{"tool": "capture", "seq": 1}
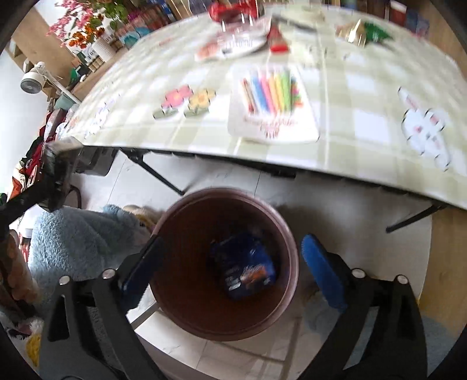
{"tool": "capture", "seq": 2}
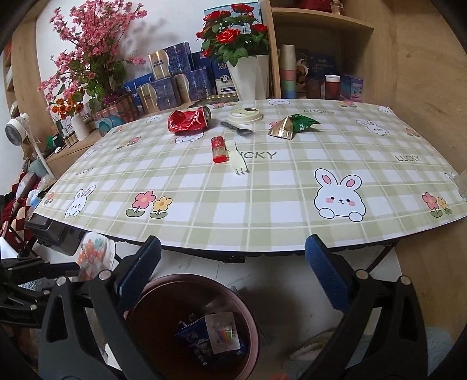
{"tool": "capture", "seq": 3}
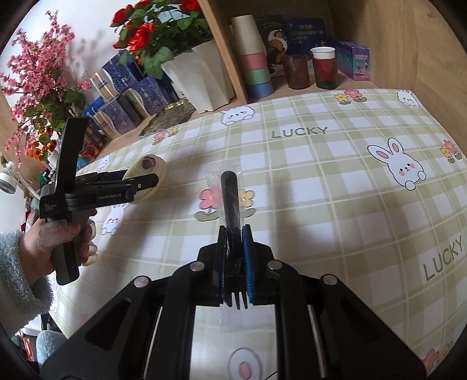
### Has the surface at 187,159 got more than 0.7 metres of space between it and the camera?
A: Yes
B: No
B: No

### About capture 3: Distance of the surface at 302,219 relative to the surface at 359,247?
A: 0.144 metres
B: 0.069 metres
B: 0.069 metres

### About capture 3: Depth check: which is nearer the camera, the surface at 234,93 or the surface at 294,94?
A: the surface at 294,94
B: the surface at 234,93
A: the surface at 294,94

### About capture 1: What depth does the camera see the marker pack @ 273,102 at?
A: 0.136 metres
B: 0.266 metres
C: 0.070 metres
A: 0.136 metres

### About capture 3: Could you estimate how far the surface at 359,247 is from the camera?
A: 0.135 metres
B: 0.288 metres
A: 0.135 metres

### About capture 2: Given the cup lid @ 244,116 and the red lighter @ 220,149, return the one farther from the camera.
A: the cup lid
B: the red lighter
A: the cup lid

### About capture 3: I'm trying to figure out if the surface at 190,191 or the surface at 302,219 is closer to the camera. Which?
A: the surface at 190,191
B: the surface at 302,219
B: the surface at 302,219

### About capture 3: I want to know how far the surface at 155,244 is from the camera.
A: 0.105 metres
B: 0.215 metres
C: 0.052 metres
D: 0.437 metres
B: 0.215 metres

